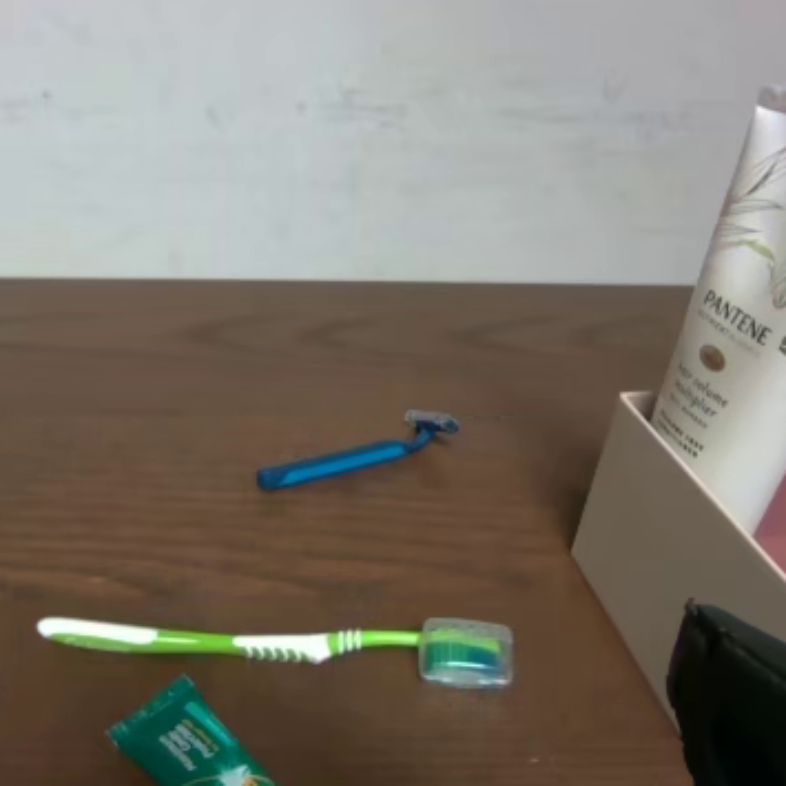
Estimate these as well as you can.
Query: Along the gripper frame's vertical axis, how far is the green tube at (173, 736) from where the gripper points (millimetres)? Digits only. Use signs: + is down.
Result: 145
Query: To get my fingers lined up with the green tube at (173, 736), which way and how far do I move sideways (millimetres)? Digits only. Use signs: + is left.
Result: 49
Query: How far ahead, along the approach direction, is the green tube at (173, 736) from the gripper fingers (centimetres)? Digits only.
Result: 10.0
